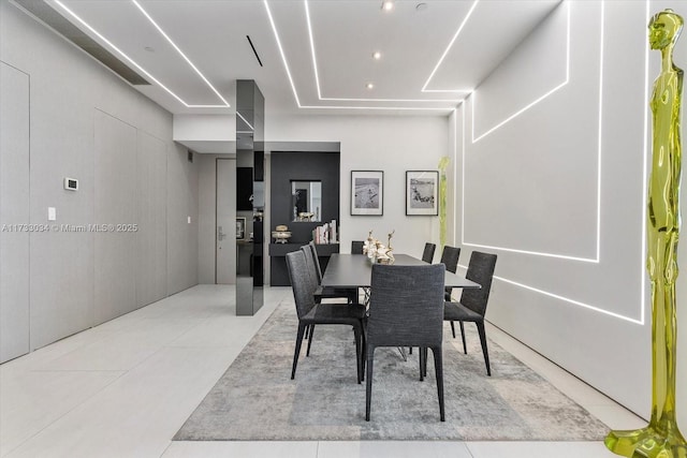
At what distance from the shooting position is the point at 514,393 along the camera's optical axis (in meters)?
2.45

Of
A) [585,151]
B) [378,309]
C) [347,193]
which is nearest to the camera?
[378,309]

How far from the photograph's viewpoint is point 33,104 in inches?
130

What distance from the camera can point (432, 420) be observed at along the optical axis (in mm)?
2098

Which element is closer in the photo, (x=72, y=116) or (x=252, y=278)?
(x=72, y=116)

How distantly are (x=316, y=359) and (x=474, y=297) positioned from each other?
147 centimetres

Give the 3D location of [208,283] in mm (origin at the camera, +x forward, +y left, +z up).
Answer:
(7348, 2847, -1157)

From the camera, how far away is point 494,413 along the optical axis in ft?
7.18

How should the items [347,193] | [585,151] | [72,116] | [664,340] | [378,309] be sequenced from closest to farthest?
[664,340] → [378,309] → [585,151] → [72,116] → [347,193]

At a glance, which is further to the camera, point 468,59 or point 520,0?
point 468,59

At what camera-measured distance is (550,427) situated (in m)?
2.04

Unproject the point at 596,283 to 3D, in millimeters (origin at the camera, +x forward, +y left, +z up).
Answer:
(2510, -1825, -395)

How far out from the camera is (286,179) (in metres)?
6.84

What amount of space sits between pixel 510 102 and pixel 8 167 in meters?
4.93

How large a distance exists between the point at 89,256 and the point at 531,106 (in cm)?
510

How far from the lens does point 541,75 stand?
3.28m

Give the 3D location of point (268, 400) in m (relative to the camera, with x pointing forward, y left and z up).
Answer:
(2.34, 0.50, -1.16)

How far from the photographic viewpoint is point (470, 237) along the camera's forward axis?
4969mm

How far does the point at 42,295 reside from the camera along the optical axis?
338 cm

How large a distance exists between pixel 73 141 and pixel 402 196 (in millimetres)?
4678

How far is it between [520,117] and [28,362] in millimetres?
5166

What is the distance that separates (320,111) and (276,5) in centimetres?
284
